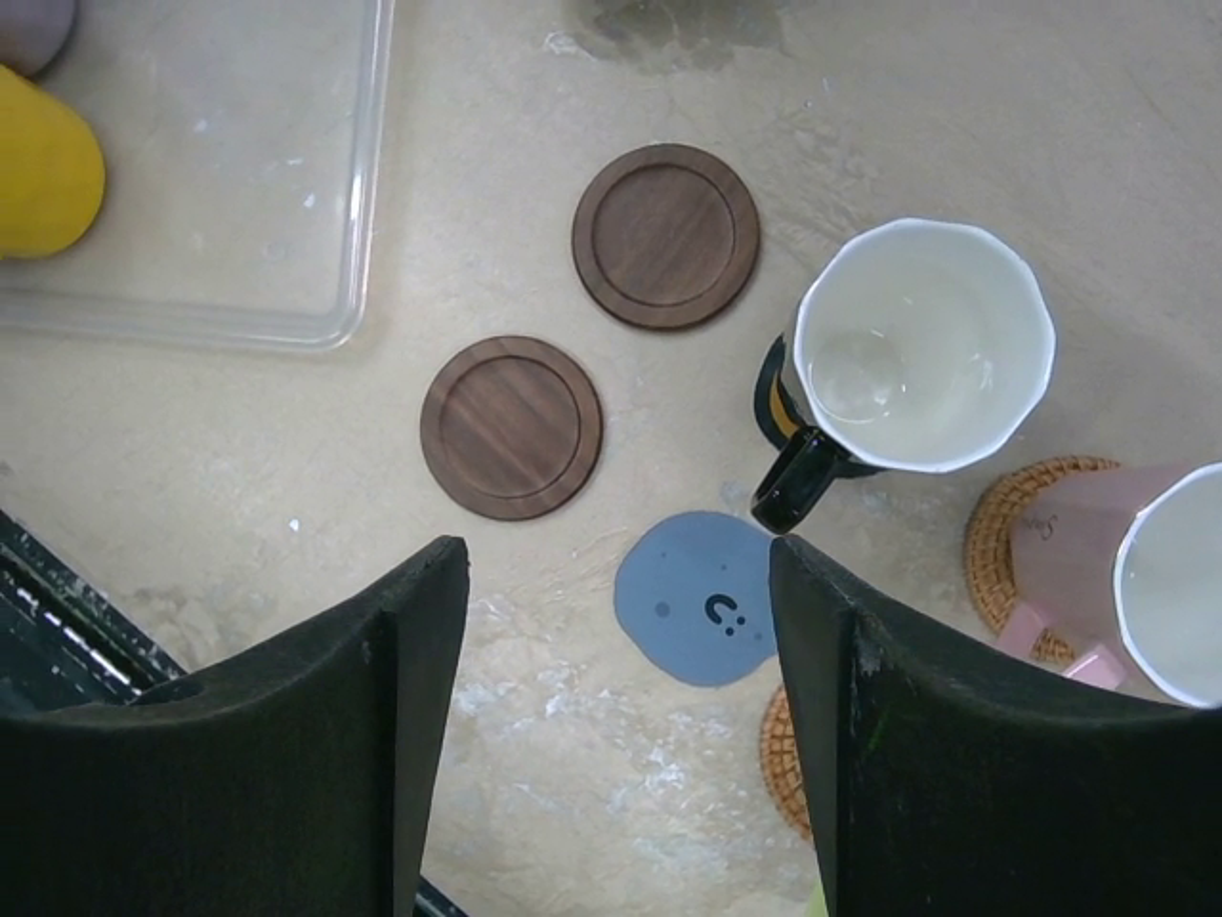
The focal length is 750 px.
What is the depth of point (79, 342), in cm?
39.0
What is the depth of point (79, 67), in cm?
38.8
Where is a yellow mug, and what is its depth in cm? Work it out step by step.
Location: (52, 170)
Endpoints: (52, 98), (52, 253)
Size in the image = 253 - 98 = 155 px
Actual size ≈ 7.2 cm
Distance = focal length * actual size / size in the image = 750 * 7.2 / 155 = 34.8 cm
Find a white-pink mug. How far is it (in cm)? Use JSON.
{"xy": [1117, 549], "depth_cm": 23.5}
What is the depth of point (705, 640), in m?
0.363
